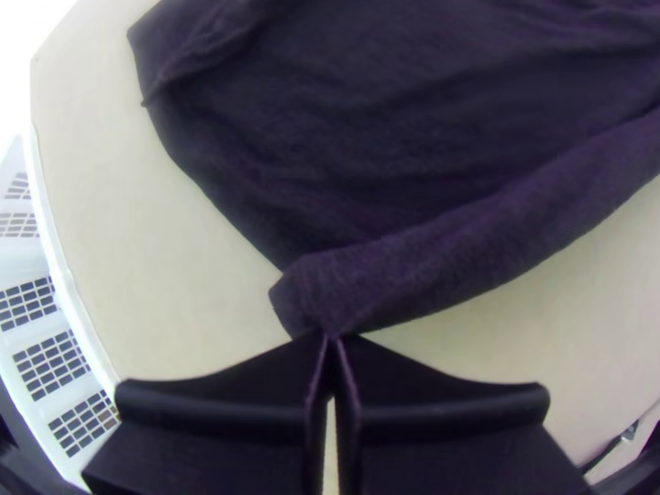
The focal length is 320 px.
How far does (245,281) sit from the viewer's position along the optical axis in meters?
0.21

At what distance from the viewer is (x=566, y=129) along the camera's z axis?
0.16 m

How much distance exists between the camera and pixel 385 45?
0.566ft

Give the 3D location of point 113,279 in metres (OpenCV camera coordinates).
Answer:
(-0.189, 0.027, 0.228)

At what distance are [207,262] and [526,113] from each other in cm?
24.2

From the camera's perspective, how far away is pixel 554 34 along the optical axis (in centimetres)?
14.8

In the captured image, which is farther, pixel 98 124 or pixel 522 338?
pixel 98 124

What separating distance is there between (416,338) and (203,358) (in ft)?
0.52

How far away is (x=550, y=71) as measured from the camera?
15.8cm

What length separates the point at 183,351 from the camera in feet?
0.73

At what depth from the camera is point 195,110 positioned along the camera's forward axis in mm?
193

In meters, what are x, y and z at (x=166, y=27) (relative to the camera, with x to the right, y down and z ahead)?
(-0.133, -0.180, 0.186)

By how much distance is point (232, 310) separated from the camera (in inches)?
8.37

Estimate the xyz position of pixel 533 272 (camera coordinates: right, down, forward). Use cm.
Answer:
(13.7, 1.6, 18.1)

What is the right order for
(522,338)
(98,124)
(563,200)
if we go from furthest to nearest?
(98,124), (522,338), (563,200)

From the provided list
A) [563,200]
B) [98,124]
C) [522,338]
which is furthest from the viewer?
[98,124]

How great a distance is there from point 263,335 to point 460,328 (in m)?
0.14

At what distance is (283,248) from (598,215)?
8.21 inches

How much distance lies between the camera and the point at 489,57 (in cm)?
16.2

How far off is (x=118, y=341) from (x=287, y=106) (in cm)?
24.7

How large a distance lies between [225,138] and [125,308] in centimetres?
16.8
